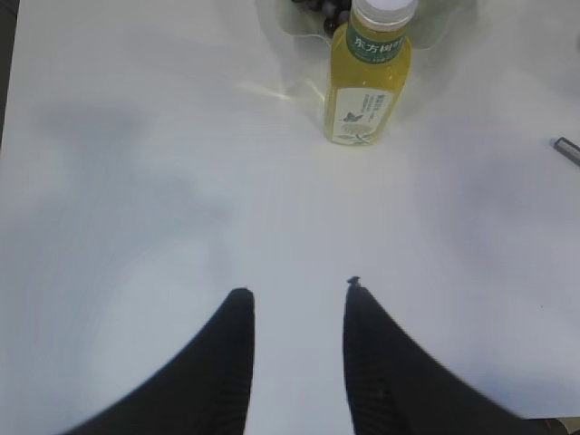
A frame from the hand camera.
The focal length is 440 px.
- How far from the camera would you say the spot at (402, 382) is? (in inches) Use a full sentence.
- The spot at (402, 382) has a depth from the camera of 3.0 inches.
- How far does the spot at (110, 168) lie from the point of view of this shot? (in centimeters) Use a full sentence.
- From where the picture was taken, the spot at (110, 168) is about 46.4 centimeters away.
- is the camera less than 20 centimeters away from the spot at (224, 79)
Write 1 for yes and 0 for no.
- 0
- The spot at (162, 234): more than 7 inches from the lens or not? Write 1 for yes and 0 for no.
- 1
